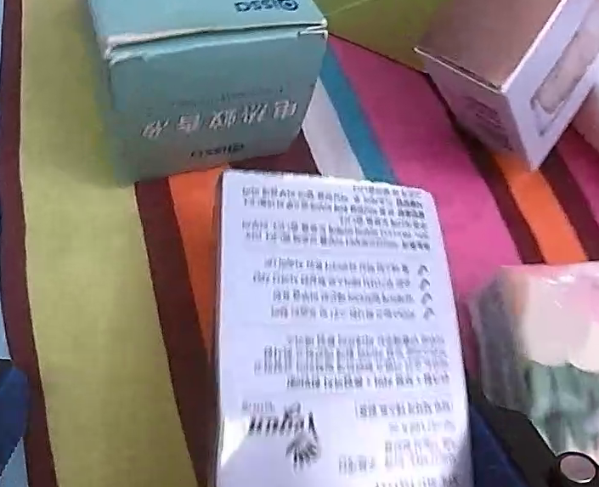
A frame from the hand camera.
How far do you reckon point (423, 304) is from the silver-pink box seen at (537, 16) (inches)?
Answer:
3.0
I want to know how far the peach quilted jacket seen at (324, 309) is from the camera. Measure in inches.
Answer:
not found
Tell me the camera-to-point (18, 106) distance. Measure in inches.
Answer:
5.3
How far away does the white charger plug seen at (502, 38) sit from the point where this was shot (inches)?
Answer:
no white charger plug visible
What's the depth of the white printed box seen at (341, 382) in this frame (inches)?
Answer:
3.5
